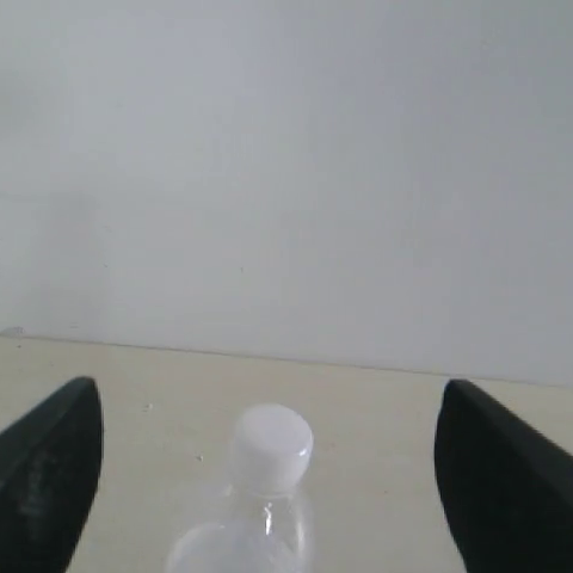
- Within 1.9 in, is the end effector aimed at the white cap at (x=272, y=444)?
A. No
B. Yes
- A
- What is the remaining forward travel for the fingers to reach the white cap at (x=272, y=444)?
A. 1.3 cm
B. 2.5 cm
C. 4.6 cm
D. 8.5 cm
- D
